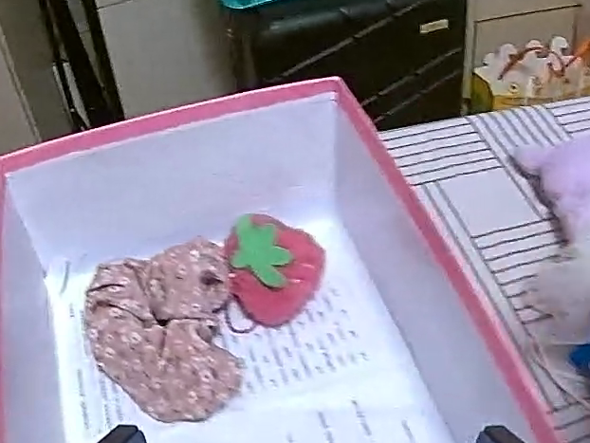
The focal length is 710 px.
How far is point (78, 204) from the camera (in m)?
0.403
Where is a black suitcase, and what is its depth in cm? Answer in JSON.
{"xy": [354, 35], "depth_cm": 97.0}
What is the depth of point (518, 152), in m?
0.490
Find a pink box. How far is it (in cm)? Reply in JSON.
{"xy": [396, 182], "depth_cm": 34.2}
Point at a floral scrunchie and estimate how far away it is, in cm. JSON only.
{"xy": [164, 329], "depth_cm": 37.0}
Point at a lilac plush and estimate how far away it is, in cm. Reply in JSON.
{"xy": [586, 182], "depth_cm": 43.8}
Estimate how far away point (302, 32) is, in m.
0.945
